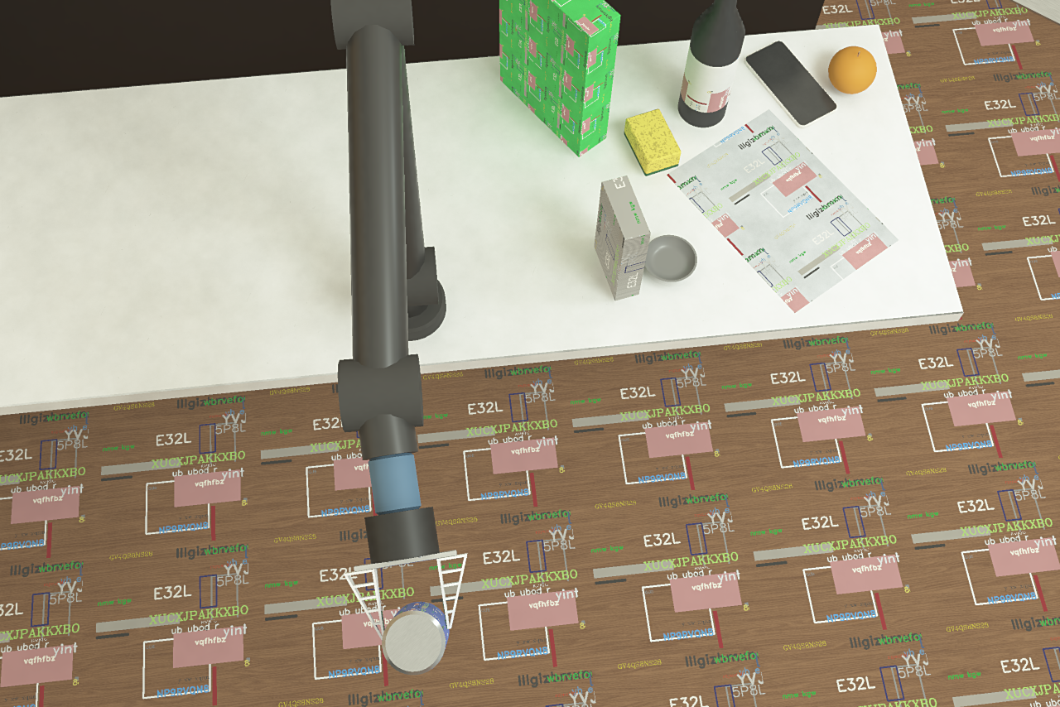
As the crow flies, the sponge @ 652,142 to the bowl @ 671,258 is 0.19 meters.
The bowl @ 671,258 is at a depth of 1.88 meters.
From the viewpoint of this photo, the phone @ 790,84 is 2.01 meters away.
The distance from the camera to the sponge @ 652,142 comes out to 1.92 meters.
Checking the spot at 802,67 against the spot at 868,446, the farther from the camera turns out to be the spot at 868,446.
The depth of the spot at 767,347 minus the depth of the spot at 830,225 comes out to 0.61 meters.
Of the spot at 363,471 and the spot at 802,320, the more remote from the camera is the spot at 363,471.
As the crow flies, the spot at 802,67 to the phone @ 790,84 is 0.04 meters.
